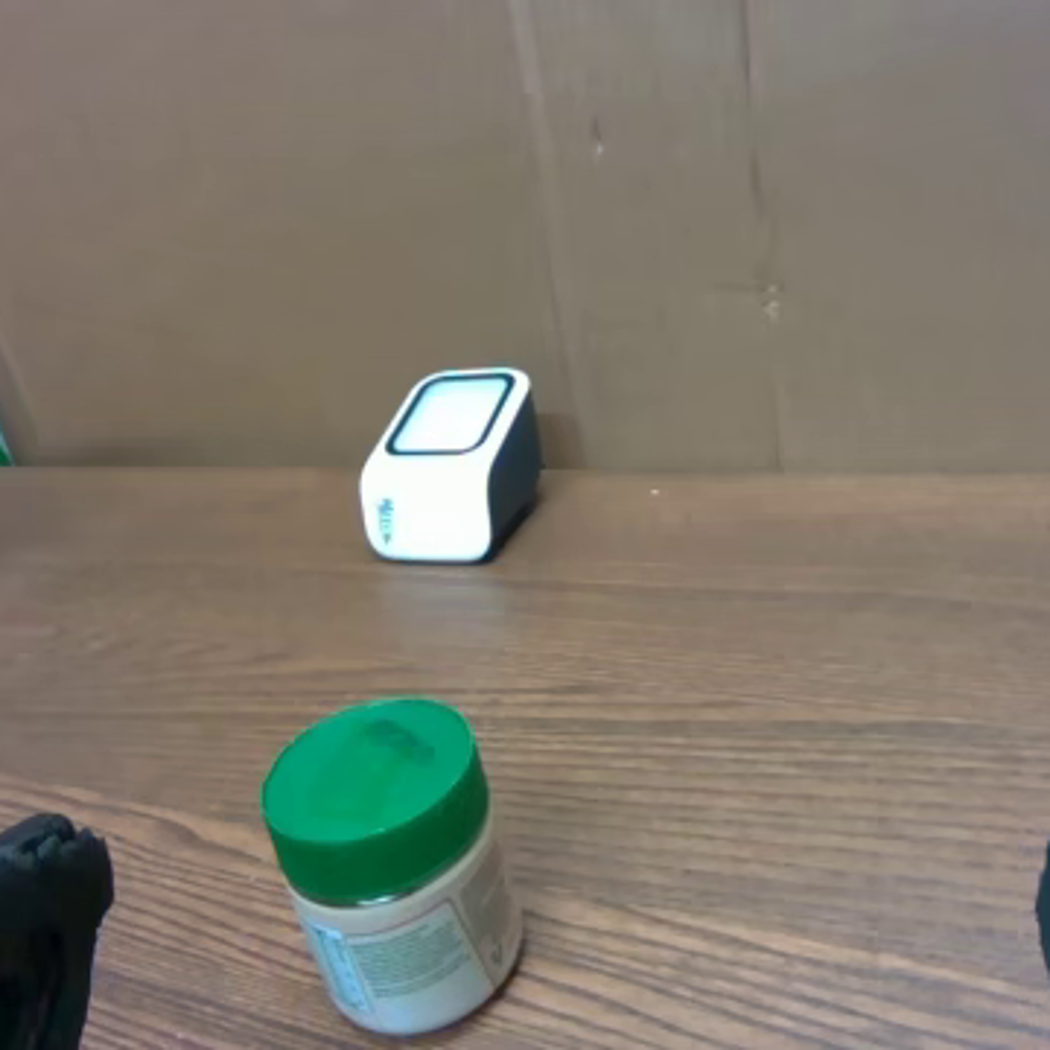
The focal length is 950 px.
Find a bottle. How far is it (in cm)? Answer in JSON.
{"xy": [374, 791], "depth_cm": 27.3}
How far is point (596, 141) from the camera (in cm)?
59.7
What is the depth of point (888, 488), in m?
0.593
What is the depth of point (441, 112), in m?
0.630
